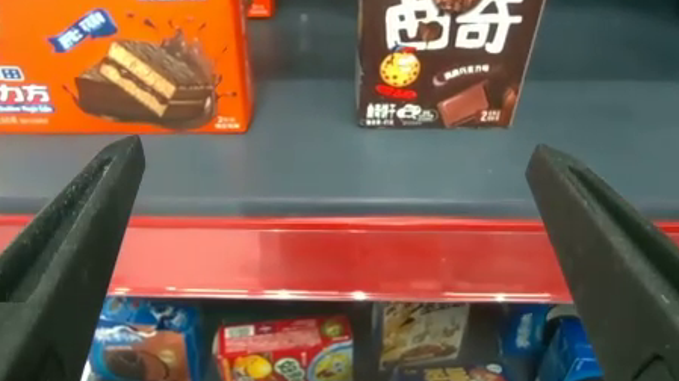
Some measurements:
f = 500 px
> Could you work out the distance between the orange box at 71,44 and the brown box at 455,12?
approx. 19.9 centimeters
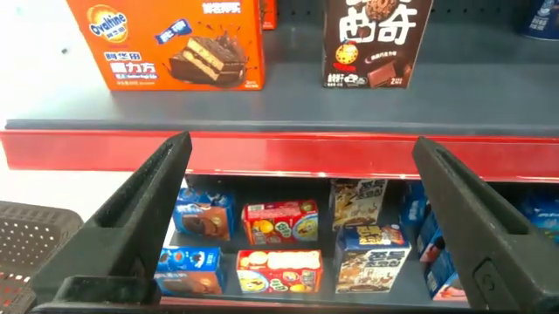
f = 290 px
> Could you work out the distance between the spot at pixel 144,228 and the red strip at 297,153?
approx. 19.0 centimeters
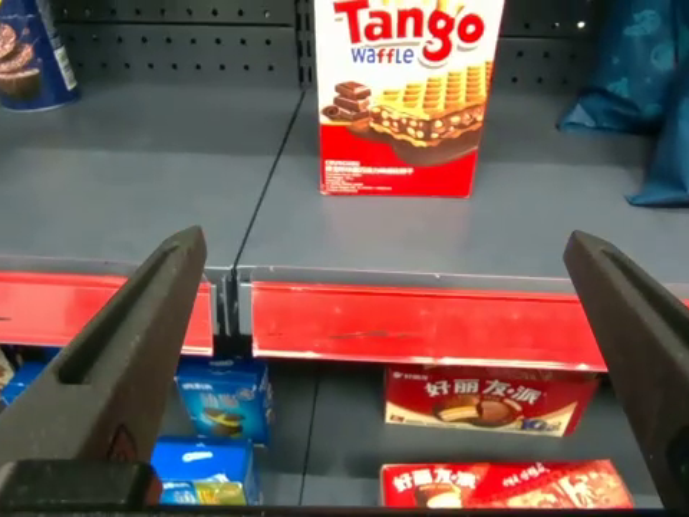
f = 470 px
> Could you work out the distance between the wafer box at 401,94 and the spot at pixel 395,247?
approx. 9.5 centimeters
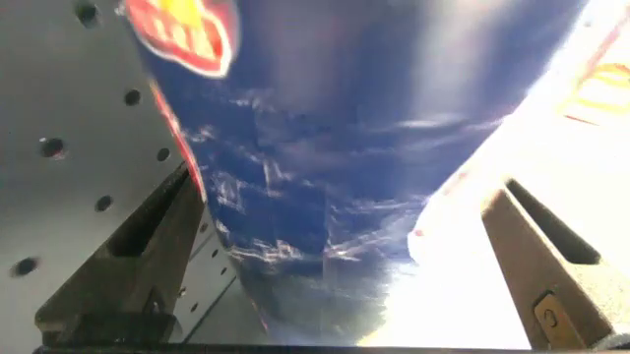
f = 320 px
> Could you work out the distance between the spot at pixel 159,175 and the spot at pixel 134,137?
approx. 2.0 centimeters
